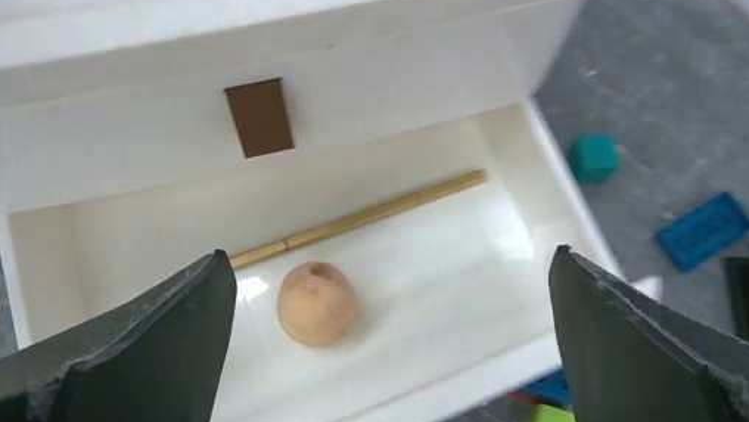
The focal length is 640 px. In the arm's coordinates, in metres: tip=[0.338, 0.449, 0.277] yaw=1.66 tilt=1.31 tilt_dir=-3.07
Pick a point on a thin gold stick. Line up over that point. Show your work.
Thin gold stick: pixel (446, 188)
Going straight down, the gripper lands at: (365, 378)
Error right in the image ≈ 0.041 m
Error up in the image ≈ 0.099 m
Image right, in the arm's axes = (cos(yaw), sin(yaw)) = (cos(1.66), sin(1.66)) = (-0.089, 0.996)
Image up, in the arm's axes = (-sin(yaw), cos(yaw)) = (-0.996, -0.089)
Move = error right × image right + error up × image up = 0.041 × (-0.089, 0.996) + 0.099 × (-0.996, -0.089) = (-0.102, 0.032) m
Target = tip + move = (0.338, 0.449) + (-0.102, 0.032) = (0.236, 0.481) m
Distance to move = √((-0.102)² + 0.032²) = 0.107 m
Lined up to begin with (within 0.02 m)? 0.107 ≥ 0.02, so no
